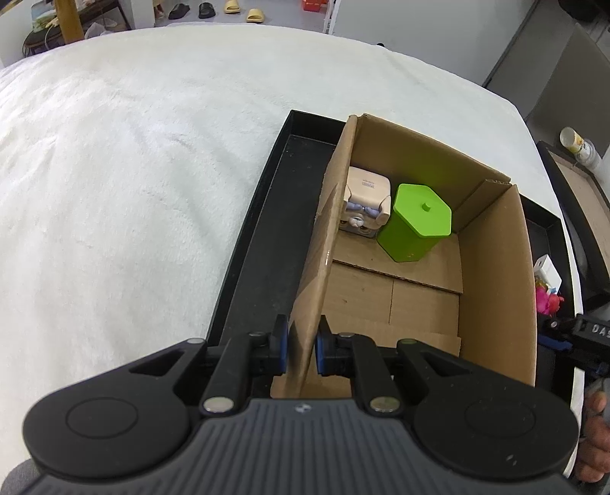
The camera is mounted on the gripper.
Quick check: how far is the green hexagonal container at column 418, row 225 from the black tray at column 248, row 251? 0.130 m.
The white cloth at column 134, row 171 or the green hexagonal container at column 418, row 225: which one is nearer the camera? The green hexagonal container.
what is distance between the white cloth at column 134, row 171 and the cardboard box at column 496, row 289 0.337 m.
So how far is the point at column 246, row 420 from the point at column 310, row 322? 0.073 m.
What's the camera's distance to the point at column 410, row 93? 0.365 m.
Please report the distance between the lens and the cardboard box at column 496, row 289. 0.177 m.
